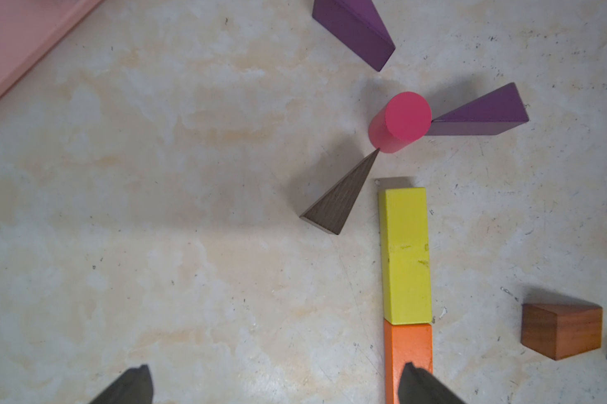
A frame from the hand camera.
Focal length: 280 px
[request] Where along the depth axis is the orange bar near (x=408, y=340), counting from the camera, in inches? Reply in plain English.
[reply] The orange bar near (x=408, y=340) lies at roughly 7.6 in from the camera.
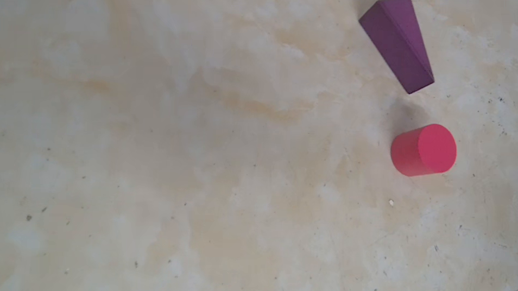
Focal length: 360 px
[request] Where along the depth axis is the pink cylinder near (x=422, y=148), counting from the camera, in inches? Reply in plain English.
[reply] The pink cylinder near (x=422, y=148) lies at roughly 9.0 in from the camera.
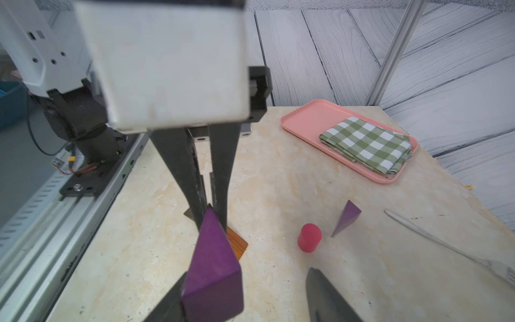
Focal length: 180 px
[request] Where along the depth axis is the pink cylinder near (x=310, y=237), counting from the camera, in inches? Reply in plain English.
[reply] The pink cylinder near (x=310, y=237) lies at roughly 10.2 in from the camera.
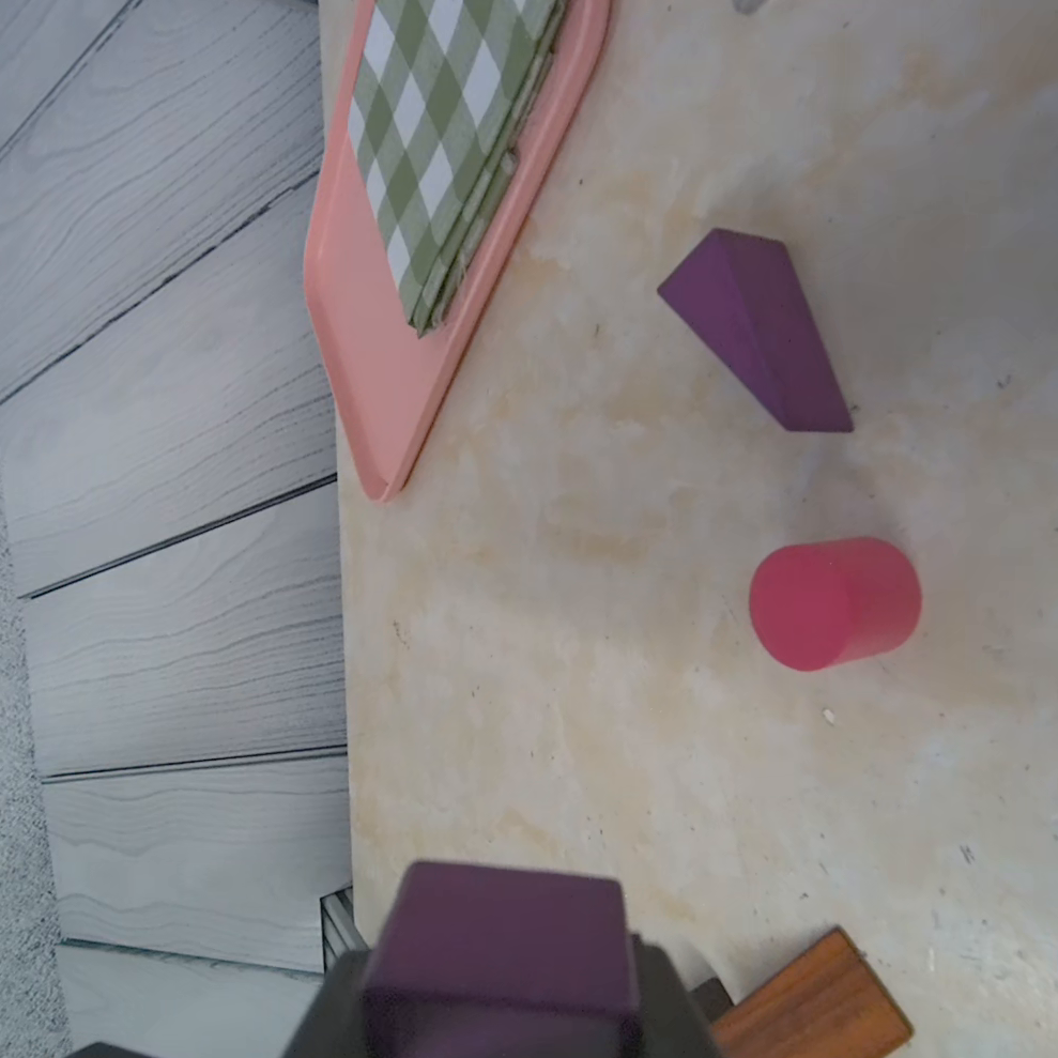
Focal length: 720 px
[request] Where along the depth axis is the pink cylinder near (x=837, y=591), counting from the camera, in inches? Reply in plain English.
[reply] The pink cylinder near (x=837, y=591) lies at roughly 6.8 in from the camera.
